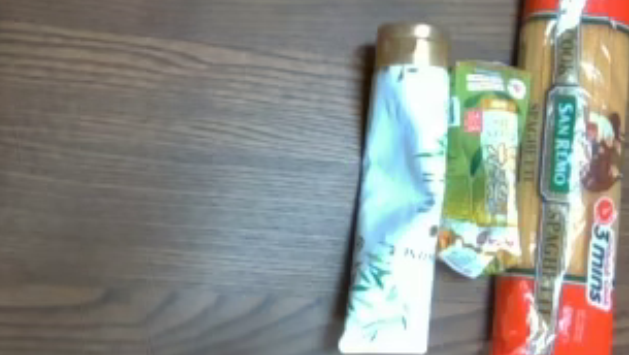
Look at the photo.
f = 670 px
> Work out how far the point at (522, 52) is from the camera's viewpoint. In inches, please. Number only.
18.7
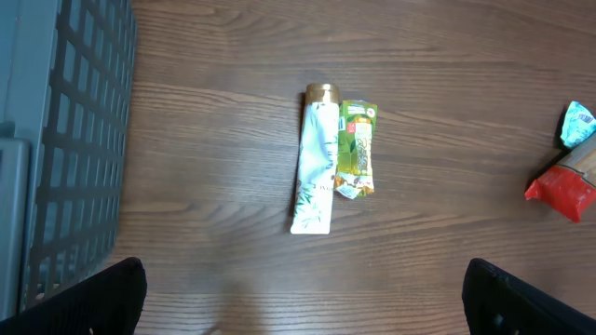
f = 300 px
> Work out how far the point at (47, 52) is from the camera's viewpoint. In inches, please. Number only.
6.6
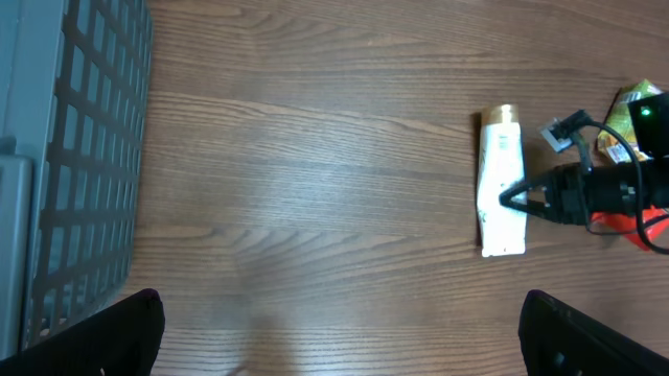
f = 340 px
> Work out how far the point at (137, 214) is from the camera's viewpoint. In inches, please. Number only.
15.6
